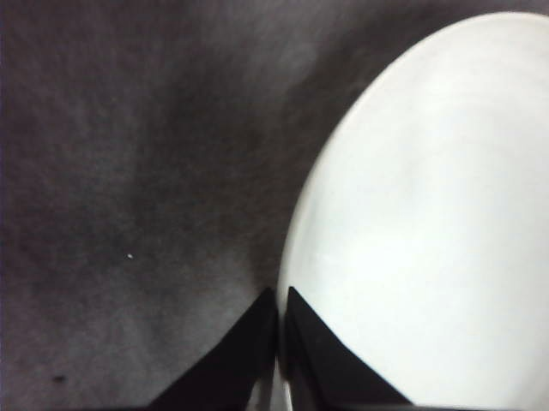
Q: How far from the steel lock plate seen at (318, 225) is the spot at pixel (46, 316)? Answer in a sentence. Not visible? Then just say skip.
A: skip
Q: Locate a white plate and estimate the distance from the camera (centimetres). Not visible? Then just say skip.
A: (429, 213), 14.9 cm
